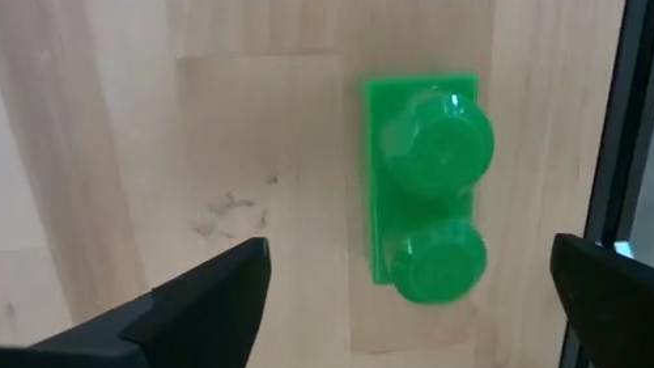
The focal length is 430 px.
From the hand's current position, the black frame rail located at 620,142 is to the right.
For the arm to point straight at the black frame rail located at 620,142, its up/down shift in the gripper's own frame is 0.016 m up.
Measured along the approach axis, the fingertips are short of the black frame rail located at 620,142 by 0.061 m.
